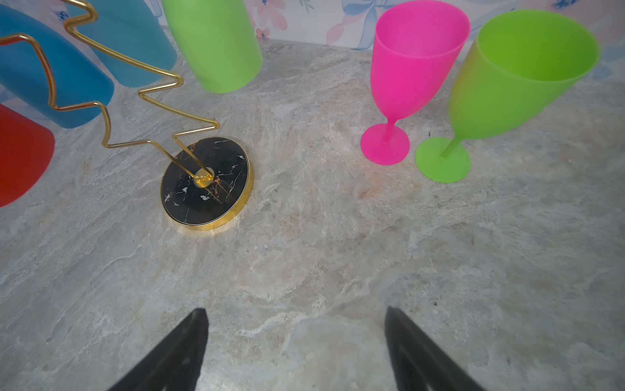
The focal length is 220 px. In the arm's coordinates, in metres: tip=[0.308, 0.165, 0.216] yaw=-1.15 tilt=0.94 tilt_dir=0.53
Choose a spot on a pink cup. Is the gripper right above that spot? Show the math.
Pink cup: at (424, 29)
Spot straight below the gripper: (316, 314)
Error right in the picture: about 0.135 m
Error up in the picture: about 0.255 m
Picture right, in the arm's axes = (cos(yaw), sin(yaw)) = (cos(-1.15), sin(-1.15)) = (0.408, -0.913)
Picture up, in the arm's axes = (-sin(yaw), cos(yaw)) = (0.913, 0.408)
Move = error right * picture right + error up * picture up = 0.135 * (0.408, -0.913) + 0.255 * (0.913, 0.408) = (0.288, -0.019) m
New position = tip + move = (0.308, 0.165) + (0.288, -0.019) = (0.596, 0.146) m
Length of the move = sqrt(0.288^2 + (-0.019)^2) = 0.289 m
Lined up (within 0.02 m)? 0.289 >= 0.02, so no
